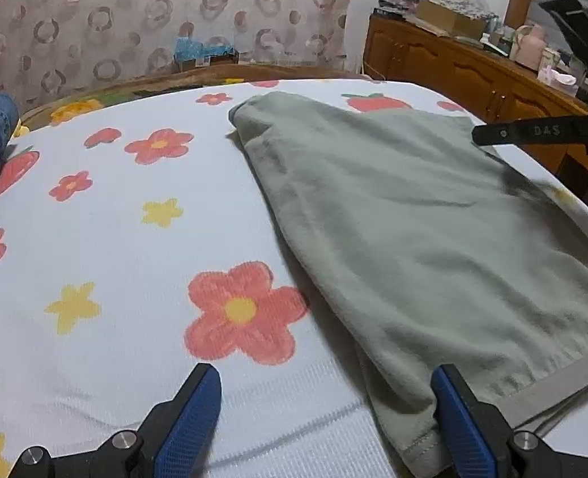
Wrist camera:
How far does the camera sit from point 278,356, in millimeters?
132
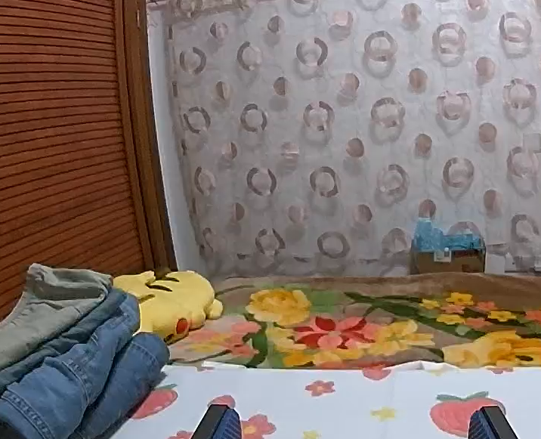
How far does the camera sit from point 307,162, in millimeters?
2258
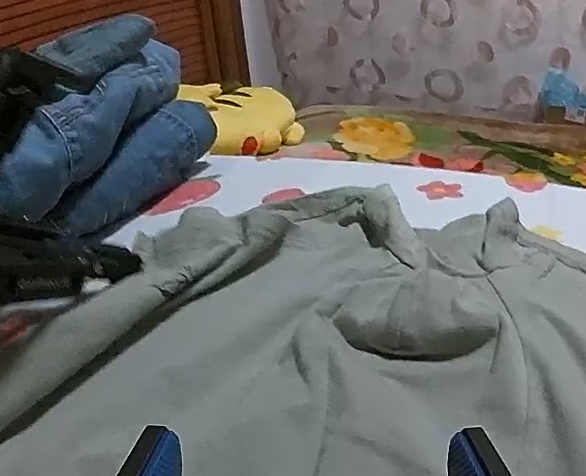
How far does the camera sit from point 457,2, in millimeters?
1813
